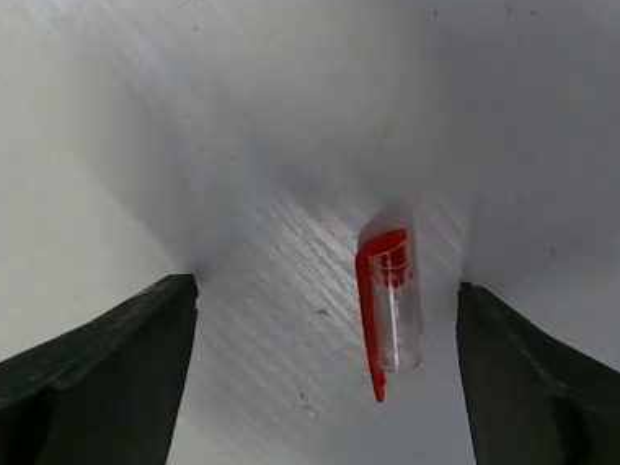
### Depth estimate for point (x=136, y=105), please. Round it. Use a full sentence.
The estimated depth of point (x=136, y=105) from the camera is 13 cm.

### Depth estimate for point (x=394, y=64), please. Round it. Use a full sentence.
The estimated depth of point (x=394, y=64) from the camera is 12 cm.

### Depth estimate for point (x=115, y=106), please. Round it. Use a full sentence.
The estimated depth of point (x=115, y=106) from the camera is 14 cm.

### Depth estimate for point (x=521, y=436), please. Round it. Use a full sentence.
The estimated depth of point (x=521, y=436) from the camera is 9 cm.

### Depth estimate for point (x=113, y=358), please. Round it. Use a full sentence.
The estimated depth of point (x=113, y=358) from the camera is 10 cm.

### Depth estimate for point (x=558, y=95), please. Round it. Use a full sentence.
The estimated depth of point (x=558, y=95) from the camera is 12 cm.

